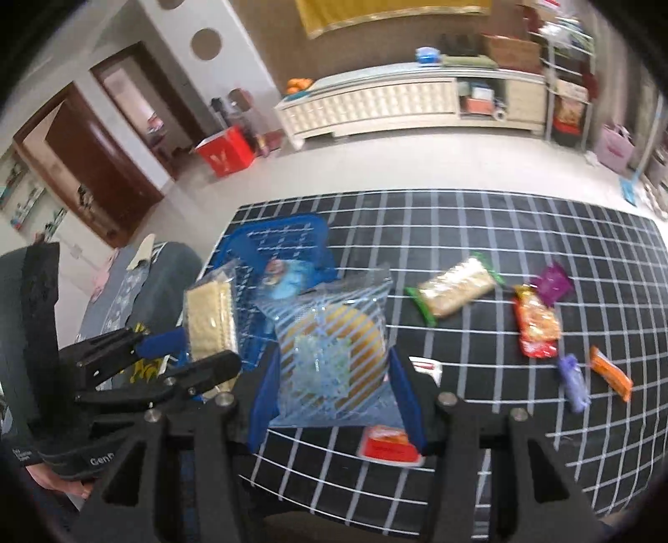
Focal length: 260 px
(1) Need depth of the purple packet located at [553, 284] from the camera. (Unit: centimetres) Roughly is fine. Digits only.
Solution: 28
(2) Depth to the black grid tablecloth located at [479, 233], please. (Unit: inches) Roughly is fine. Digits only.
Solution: 15
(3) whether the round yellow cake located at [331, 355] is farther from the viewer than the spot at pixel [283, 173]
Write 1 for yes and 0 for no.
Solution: 0
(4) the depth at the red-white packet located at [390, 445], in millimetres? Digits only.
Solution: 256
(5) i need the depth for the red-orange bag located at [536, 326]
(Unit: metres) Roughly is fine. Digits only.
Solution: 0.26
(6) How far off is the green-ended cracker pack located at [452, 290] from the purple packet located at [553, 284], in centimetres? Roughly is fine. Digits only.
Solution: 17
